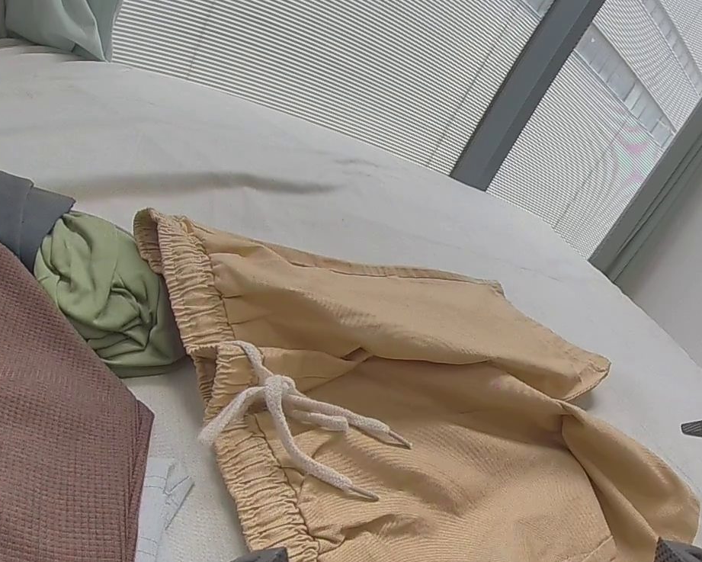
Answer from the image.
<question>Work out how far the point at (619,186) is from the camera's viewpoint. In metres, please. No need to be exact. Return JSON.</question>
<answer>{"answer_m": 1.65}</answer>
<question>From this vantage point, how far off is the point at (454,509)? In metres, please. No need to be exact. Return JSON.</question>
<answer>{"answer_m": 0.21}</answer>
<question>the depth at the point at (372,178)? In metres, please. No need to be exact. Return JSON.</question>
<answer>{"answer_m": 0.84}</answer>
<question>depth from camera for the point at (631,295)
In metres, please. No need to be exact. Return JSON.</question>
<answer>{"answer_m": 1.74}</answer>
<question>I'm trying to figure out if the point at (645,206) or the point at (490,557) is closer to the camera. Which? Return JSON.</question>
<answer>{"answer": "point at (490,557)"}</answer>
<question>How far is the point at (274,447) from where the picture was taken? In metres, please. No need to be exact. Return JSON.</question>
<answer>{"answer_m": 0.20}</answer>
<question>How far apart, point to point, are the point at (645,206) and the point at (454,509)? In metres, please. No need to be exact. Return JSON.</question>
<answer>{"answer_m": 2.09}</answer>
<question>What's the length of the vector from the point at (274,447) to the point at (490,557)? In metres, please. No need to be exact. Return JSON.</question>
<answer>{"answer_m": 0.14}</answer>
